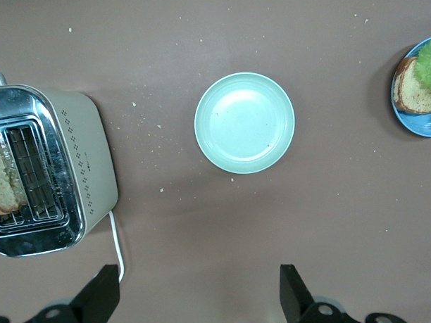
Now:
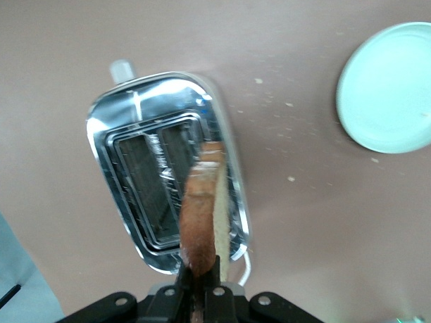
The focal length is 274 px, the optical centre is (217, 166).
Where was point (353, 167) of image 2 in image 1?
[214, 184]
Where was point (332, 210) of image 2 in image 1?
[197, 221]
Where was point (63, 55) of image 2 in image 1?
out of view
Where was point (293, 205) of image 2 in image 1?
[164, 213]
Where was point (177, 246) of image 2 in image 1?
[19, 229]
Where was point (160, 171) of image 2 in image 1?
[5, 162]
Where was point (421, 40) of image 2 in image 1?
[258, 87]
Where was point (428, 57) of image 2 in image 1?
[265, 100]
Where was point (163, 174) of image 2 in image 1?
[7, 165]
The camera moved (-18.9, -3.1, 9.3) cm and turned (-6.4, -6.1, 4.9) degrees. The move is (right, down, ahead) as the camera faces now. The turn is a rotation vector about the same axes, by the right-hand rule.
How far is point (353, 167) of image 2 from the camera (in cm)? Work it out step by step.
Same point in image 1: (214, 184)
Lens distortion: small
Corrected for the turn = (214, 184) rotated by (6.4, 6.1, -4.9) degrees = (243, 152)
Shift in x = 243 − 353 = -110 px
Pixels from centre = 243 − 217 = 26 px
Depth = (focal length × move right − pixels from centre × move ahead) ÷ shift = (274 × (-18.9) − 26 × 9.3) ÷ (-110) = (-5178.6 − 241.8) ÷ (-110) = -5420.4 ÷ (-110) = 49.3 cm
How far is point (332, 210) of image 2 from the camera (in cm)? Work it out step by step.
Same point in image 1: (197, 221)
Lens distortion: small
Corrected for the turn = (197, 221) rotated by (6.4, 6.1, -4.9) degrees = (230, 190)
Shift in x = 230 − 332 = -102 px
Pixels from centre = 230 − 217 = 13 px
Depth = (focal length × move right − pixels from centre × move ahead) ÷ shift = (274 × (-18.9) − 13 × 9.3) ÷ (-102) = (-5178.6 − 120.9) ÷ (-102) = -5299.5 ÷ (-102) = 52.0 cm
